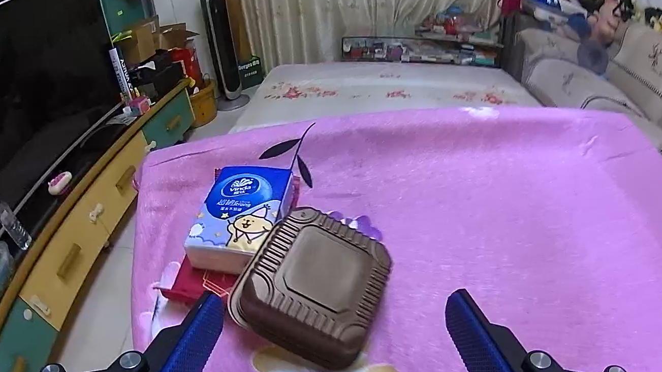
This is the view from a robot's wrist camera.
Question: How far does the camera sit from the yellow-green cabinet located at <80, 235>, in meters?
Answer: 0.964 meters

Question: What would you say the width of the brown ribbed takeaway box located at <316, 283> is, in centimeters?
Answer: 6.2 centimeters

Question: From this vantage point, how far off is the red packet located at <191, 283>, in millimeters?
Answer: 166 millimeters

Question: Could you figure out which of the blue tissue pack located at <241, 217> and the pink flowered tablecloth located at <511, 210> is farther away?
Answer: The pink flowered tablecloth

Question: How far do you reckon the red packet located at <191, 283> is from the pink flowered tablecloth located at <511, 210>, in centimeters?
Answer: 22.0 centimeters

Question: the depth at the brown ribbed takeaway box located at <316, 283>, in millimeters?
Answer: 136 millimeters

